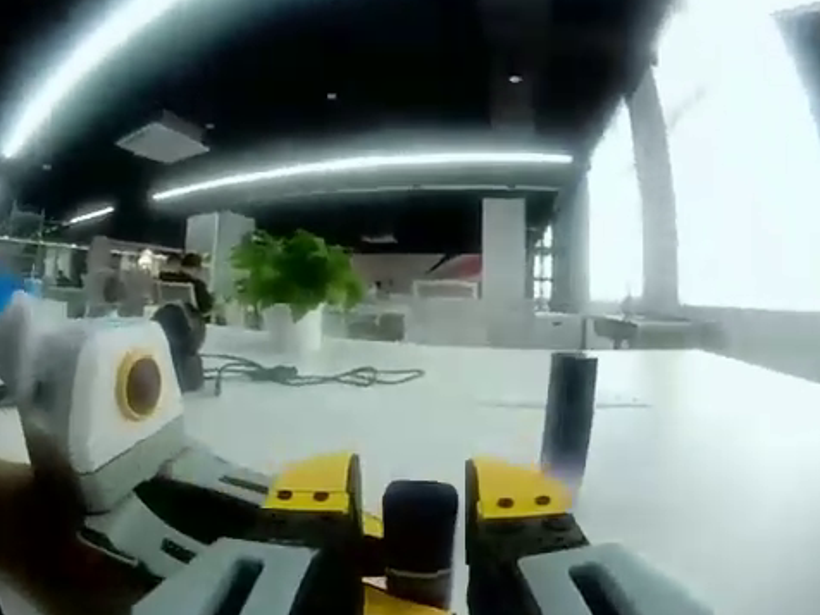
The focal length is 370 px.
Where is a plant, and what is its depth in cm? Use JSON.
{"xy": [297, 273], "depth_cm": 82.7}
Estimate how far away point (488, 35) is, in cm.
209.5
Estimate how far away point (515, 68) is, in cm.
245.2
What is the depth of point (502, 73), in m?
2.536
